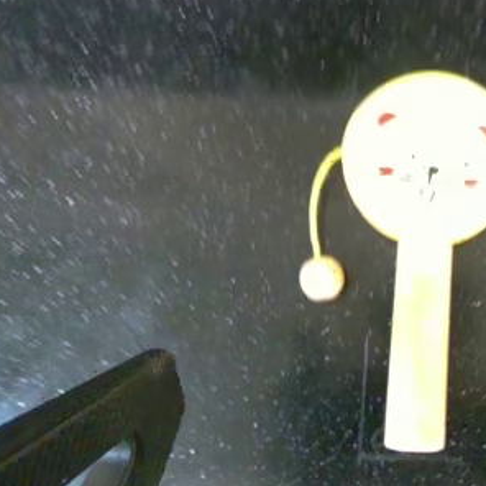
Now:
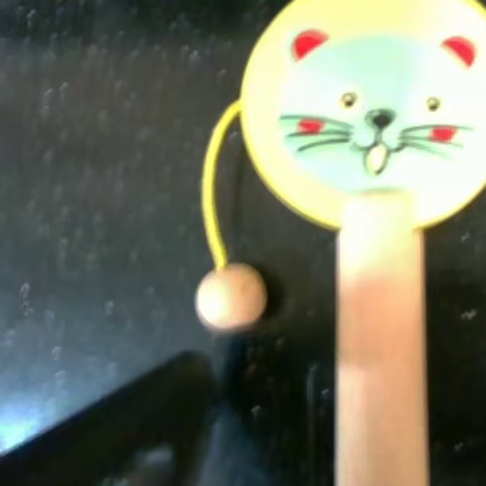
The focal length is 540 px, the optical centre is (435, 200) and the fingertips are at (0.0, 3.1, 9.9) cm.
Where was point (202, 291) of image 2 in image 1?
[303, 271]
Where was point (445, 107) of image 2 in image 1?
[472, 166]
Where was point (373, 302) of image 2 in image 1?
[421, 286]
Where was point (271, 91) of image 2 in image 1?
[361, 146]
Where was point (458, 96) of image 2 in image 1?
[481, 160]
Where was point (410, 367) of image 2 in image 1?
[441, 330]
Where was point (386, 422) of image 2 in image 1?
[425, 358]
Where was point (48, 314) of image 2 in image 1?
[188, 283]
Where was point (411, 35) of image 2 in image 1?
[454, 120]
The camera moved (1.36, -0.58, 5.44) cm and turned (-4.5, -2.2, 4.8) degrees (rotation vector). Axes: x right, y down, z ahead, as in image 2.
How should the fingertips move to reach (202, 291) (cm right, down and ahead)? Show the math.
Match in image 1: (303, 271)
Lens distortion: small
Corrected for the turn = (303, 271) rotated by (4.5, 2.2, -4.8) degrees = (330, 238)
Shift in x = 330 - 202 = 128 px
Pixels from centre = 330 - 435 = -105 px
Depth = (focal length * move right - pixels from centre * move ahead) / shift = (540 * 1.36 - (-105) * 5.44) / 128 = (734.4 - (-571.2)) / 128 = 1305.6 / 128 = 10.2 cm
Right of the camera = (x - centre x) * depth / focal length = (202 - 435) * 10.2 / 540 = -4.4 cm
Down from the camera = (y - centre y) * depth / focal length = (291 - 200) * 10.2 / 540 = 1.7 cm
From the fingertips = (right, down, depth) - fingertips = (-4.4, 1.7, 10.2) - (0.0, 3.1, 9.9) = (-4.4, -1.4, 0.3) cm
Would the fingertips close on that exact spot? maybe
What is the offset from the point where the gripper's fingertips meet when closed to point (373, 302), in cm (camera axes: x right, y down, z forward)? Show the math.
Match in image 1: (421, 286)
Lens distortion: small
Corrected for the turn = (421, 286) rotated by (4.5, 2.2, -4.8) degrees = (447, 243)
Shift in x = 447 - 373 = 74 px
Pixels from centre = 447 - 435 = 12 px
Depth = (focal length * move right - pixels from centre * move ahead) / shift = (540 * 1.36 - 12 * 5.44) / 74 = (734.4 - 65.28) / 74 = 669.12 / 74 = 9.0 cm
Right of the camera = (x - centre x) * depth / focal length = (373 - 435) * 9.0 / 540 = -1.0 cm
Down from the camera = (y - centre y) * depth / focal length = (302 - 200) * 9.0 / 540 = 1.7 cm
From the fingertips = (right, down, depth) - fingertips = (-1.0, 1.7, 9.0) - (0.0, 3.1, 9.9) = (-1.0, -1.4, -0.9) cm
Would the fingertips close on that exact spot? maybe
